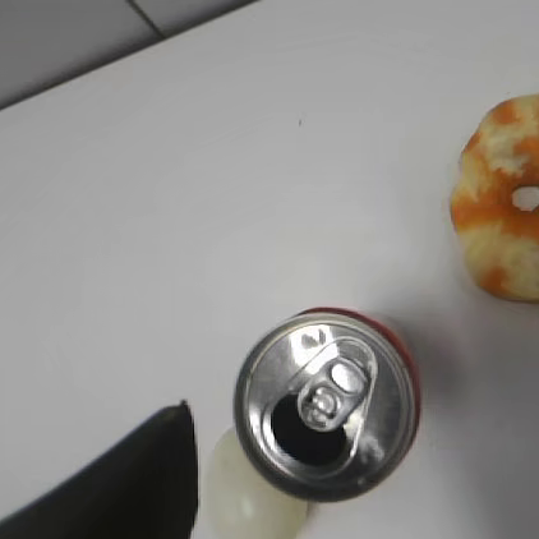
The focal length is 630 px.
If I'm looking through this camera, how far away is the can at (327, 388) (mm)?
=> Approximately 185 millimetres.
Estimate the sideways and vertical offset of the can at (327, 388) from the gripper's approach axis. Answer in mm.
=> Move the gripper 12 millimetres to the left and 22 millimetres down.
